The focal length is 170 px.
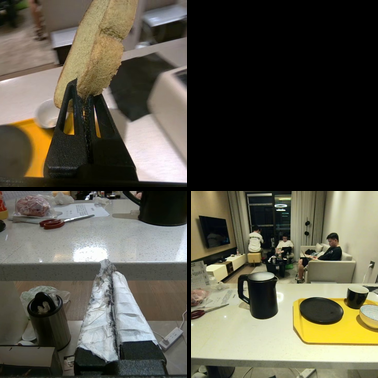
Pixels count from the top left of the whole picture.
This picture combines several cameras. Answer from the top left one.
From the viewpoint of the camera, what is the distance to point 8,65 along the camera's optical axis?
6.210ft

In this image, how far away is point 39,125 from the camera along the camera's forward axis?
395 mm

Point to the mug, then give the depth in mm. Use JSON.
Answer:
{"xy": [46, 114], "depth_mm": 423}

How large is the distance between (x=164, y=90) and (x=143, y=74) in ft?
0.70

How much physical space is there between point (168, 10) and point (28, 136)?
204.8 centimetres

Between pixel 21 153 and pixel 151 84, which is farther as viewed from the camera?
pixel 151 84

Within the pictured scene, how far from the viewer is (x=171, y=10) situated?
6.356ft

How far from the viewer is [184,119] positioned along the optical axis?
393 millimetres

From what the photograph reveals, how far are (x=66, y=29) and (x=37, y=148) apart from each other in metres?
1.69

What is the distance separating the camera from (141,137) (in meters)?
0.49

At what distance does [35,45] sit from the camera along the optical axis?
2143mm

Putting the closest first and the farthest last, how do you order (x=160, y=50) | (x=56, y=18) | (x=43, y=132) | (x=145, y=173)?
(x=145, y=173), (x=43, y=132), (x=160, y=50), (x=56, y=18)

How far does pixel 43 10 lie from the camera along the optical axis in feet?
5.45

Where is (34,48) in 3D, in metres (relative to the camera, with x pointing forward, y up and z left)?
(2.097, 0.597, 0.774)

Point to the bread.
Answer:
[95,49]

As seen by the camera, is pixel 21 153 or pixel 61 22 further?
pixel 61 22

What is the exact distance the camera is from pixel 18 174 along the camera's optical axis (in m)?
0.40

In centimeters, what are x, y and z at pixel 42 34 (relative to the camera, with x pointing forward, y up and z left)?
(219.1, 80.6, 69.7)

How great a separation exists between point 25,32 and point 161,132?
2.43 m
